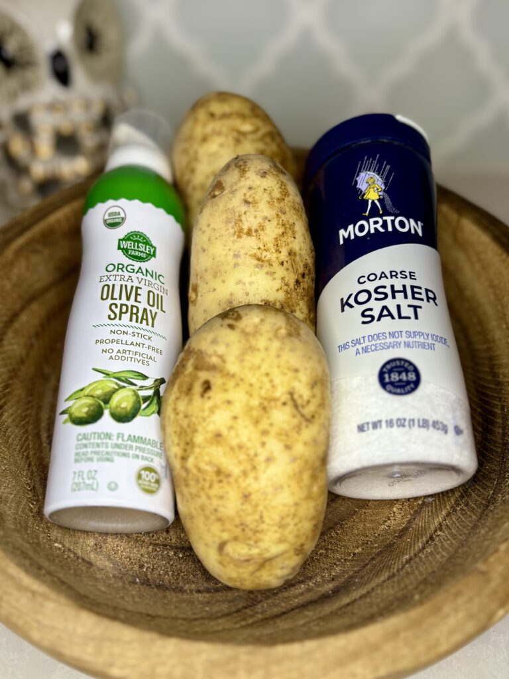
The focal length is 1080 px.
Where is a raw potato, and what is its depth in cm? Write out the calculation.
Location: (249, 444)
Endpoints: (249, 308), (251, 589)
Apparent size = √((251 − 249)² + (589 − 308)²) = 281 px
Real size ≈ 12.1 cm
Depth = focal length × real size ÷ apparent size = 1080 × 12.1 ÷ 281 = 46.5 cm
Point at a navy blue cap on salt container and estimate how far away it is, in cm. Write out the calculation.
Location: (366, 135)
Endpoints: (311, 150), (419, 127)
Apparent size = √((419 − 311)² + (150 − 127)²) = 110 px
Real size ≈ 5.5 cm
Depth = focal length × real size ÷ apparent size = 1080 × 5.5 ÷ 110 = 54.0 cm
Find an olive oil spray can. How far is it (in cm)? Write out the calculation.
Location: (122, 345)
Endpoints: (102, 532), (142, 114)
Apparent size = √((142 − 102)² + (532 − 114)²) = 420 px
Real size ≈ 19.9 cm
Depth = focal length × real size ÷ apparent size = 1080 × 19.9 ÷ 420 = 51.2 cm
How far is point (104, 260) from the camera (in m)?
0.53
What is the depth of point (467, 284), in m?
0.58
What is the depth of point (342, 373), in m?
0.50
